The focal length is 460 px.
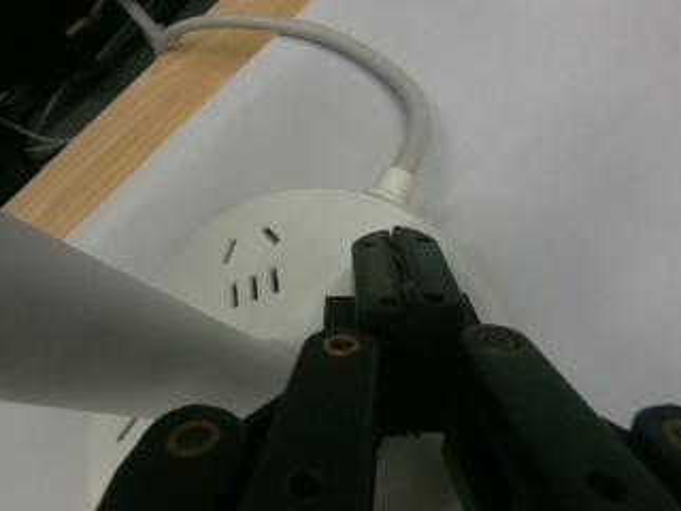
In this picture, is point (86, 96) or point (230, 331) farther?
point (86, 96)

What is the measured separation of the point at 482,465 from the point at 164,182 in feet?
0.610

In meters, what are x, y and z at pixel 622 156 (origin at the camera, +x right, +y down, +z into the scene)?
(0.083, -0.029, 0.134)

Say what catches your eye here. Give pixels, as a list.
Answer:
- white cable (407, 105)

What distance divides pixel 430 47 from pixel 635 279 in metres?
0.114

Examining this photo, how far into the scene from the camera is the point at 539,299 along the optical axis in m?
0.128

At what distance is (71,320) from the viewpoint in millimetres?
62

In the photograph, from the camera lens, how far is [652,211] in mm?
125

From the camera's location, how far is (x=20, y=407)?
192 millimetres

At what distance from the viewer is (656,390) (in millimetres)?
109

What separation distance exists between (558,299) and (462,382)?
0.068 metres

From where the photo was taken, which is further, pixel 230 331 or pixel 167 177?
pixel 167 177

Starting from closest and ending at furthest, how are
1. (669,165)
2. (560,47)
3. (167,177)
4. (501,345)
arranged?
(501,345) < (669,165) < (560,47) < (167,177)

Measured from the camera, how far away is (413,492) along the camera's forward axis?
87 millimetres

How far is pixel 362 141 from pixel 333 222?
5.9 cm

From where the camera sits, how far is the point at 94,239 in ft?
0.708

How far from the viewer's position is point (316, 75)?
0.651 feet

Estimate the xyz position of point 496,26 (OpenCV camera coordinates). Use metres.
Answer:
(0.058, -0.085, 0.171)
